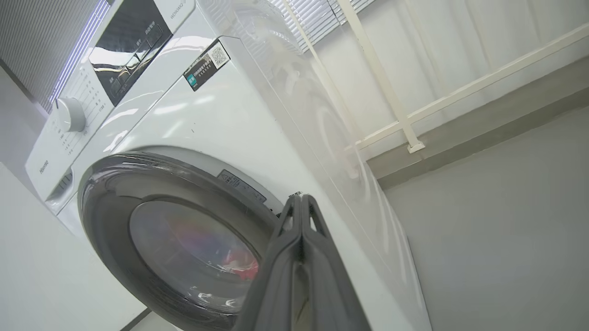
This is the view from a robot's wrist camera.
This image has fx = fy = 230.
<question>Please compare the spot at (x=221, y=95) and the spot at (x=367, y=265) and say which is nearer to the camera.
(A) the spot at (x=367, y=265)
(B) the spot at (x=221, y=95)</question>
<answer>B</answer>
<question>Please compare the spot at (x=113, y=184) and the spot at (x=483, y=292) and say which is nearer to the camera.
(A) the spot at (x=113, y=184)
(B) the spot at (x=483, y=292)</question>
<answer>A</answer>
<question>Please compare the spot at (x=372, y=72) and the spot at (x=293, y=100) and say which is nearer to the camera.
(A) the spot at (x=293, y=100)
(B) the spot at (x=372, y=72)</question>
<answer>A</answer>
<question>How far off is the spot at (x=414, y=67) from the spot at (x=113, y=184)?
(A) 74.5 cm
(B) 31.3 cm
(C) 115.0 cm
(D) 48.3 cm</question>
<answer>C</answer>
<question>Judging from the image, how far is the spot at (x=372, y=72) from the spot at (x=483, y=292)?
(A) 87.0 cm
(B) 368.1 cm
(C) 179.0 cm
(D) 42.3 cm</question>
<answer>A</answer>
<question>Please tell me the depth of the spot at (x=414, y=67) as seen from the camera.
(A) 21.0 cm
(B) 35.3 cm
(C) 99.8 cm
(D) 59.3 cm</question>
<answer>C</answer>
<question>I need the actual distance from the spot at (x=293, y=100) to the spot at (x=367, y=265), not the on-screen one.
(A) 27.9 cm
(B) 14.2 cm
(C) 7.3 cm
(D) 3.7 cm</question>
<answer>A</answer>
